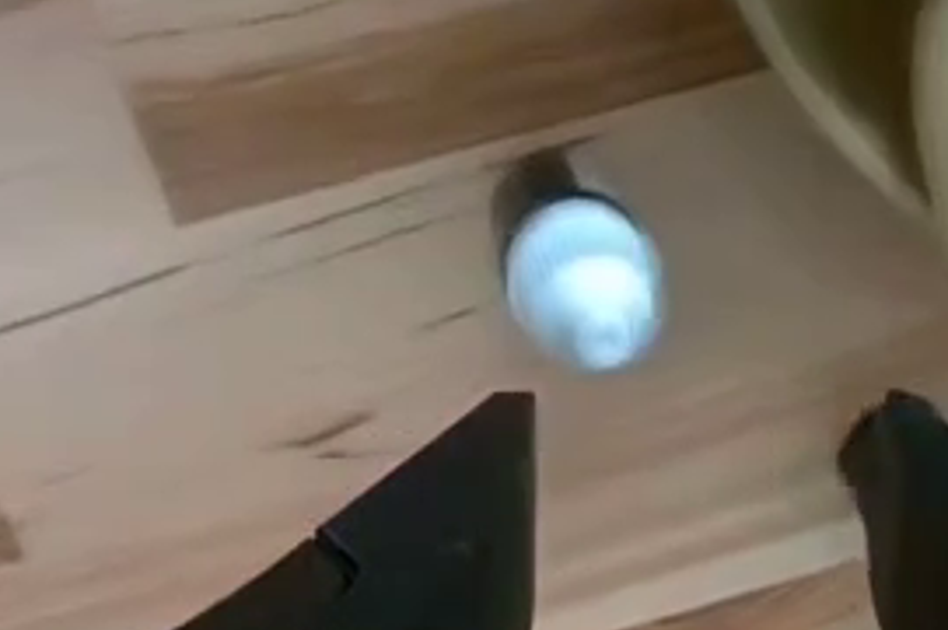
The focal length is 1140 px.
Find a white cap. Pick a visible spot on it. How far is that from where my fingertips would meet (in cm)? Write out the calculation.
Where the fingertips would meet: pixel (719, 455), depth ≈ 11.0 cm
White cap: pixel (585, 285), depth ≈ 12.6 cm
Forward = object depth − fingertip depth = 12.6 − 11.0 = 1.6 cm
Right of the fingertips ≈ -1.3 cm
Down from the fingertips ≈ -1.6 cm
Straight-line distance = √(forward² + right² + down²) = √(1.6² + (-1.3)² + (-1.6)²) = 2.6 cm
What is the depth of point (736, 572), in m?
0.193
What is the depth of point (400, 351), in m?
0.168
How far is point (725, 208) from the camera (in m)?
0.169
